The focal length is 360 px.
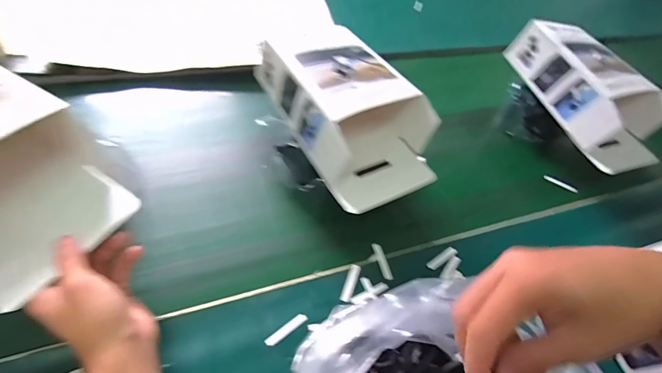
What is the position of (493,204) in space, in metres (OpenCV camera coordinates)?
(0.330, 0.037, 0.727)

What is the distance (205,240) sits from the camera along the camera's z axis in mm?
458

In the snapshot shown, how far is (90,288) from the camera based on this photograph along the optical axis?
28.7 cm

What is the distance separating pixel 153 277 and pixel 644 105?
74.6 cm

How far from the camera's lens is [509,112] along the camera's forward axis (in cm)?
64.5

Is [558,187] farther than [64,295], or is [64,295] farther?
[558,187]

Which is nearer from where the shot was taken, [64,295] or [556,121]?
[64,295]

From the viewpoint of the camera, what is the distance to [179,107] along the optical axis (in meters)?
0.565

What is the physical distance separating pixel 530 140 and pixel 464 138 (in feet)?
0.692

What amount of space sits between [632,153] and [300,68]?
53.9cm

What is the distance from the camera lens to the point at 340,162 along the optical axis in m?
0.405

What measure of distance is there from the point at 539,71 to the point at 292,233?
0.473 m

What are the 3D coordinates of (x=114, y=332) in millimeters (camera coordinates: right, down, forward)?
(-170, 115, 281)

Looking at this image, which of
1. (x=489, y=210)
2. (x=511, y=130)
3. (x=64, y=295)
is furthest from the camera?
(x=489, y=210)

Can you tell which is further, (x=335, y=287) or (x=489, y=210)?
(x=489, y=210)

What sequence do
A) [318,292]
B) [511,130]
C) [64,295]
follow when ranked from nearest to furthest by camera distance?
1. [64,295]
2. [318,292]
3. [511,130]

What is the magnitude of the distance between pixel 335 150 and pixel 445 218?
1.774 feet

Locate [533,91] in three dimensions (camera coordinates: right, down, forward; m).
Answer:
(0.334, -0.156, 0.592)

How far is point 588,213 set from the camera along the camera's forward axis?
51.9 cm

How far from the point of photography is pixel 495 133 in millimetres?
675

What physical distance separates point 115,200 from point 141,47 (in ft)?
1.233

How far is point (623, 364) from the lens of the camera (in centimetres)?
40.4

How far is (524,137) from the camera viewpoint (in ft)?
1.991
